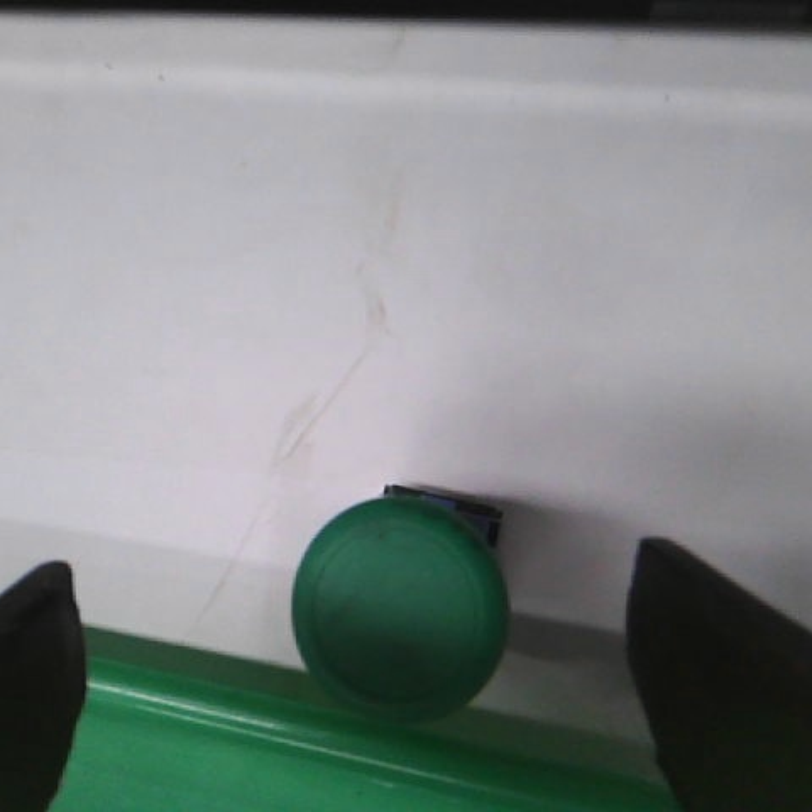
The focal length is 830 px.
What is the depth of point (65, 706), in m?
0.11
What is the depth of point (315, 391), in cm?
23.4
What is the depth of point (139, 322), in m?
0.25
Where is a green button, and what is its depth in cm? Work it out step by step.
Location: (398, 596)
Opposite edges: (400, 498), (400, 719)
Apparent size = 719 - 498 = 221 px
Real size: about 3.8 cm
Depth = focal length * real size / apparent size = 830 * 3.8 / 221 = 14.3 cm
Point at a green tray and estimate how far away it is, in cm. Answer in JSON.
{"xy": [185, 728], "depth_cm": 20.1}
